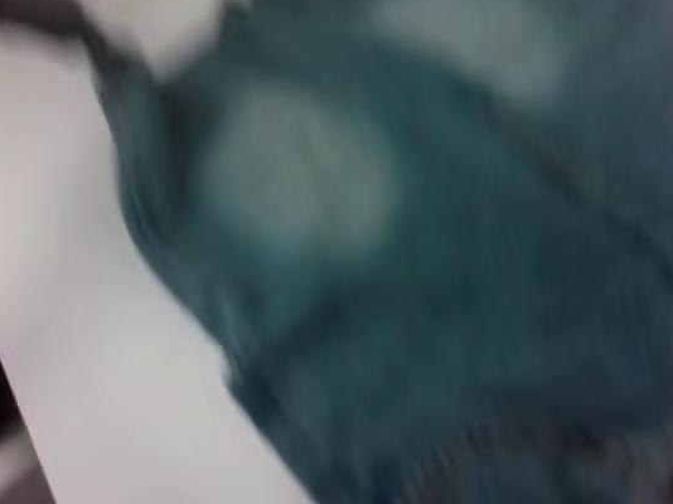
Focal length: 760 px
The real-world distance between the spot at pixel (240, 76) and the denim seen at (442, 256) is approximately 22.0 cm.
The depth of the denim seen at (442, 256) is 35.2 cm.
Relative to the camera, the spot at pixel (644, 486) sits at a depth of 26.6 cm.
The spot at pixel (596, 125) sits 35.5 cm from the camera.
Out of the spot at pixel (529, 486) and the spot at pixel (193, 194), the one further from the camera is the spot at pixel (193, 194).
